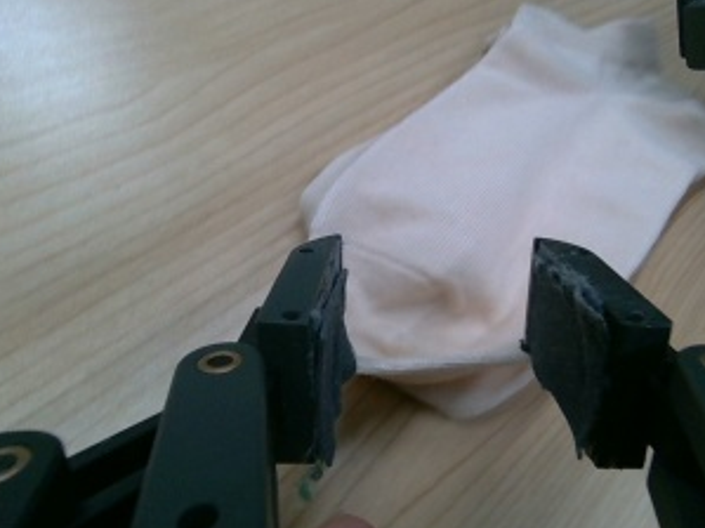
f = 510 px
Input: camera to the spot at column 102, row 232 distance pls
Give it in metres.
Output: 0.130 m.
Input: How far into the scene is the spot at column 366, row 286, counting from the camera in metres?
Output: About 0.119 m from the camera.
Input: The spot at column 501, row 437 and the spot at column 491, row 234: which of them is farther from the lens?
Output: That's the spot at column 491, row 234.
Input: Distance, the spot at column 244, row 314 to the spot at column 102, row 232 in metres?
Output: My estimate is 0.041 m.
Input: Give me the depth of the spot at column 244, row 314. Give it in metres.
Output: That's 0.124 m.
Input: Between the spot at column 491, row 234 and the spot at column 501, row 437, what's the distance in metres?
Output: It's about 0.055 m.
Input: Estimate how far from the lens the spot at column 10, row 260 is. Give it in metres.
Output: Approximately 0.122 m.
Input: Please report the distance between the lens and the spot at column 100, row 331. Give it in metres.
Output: Depth: 0.116 m.
